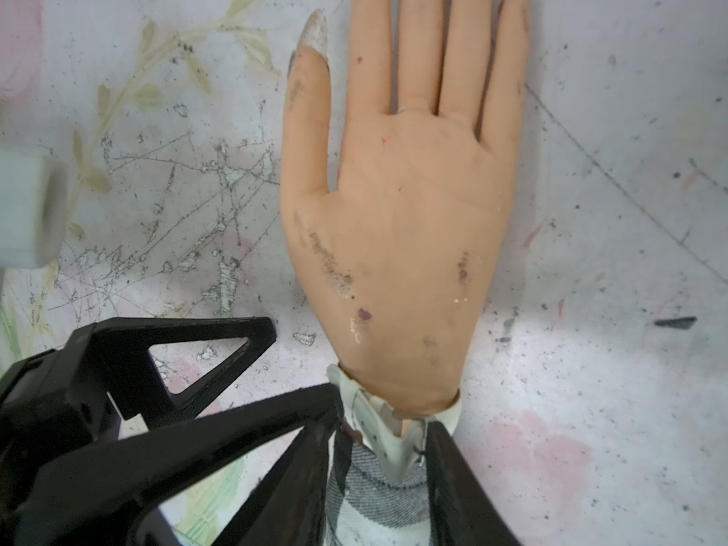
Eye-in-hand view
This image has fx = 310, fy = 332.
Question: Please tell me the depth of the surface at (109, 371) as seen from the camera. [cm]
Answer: Maybe 14.3 centimetres.

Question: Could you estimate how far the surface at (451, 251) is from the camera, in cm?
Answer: Maybe 10.8 centimetres.

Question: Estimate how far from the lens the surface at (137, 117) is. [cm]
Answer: Around 19.9 centimetres.

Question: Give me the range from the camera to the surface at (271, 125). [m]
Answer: It's about 0.164 metres away.

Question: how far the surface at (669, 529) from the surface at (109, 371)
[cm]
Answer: About 25.3 centimetres apart.

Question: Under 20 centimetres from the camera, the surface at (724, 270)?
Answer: Yes

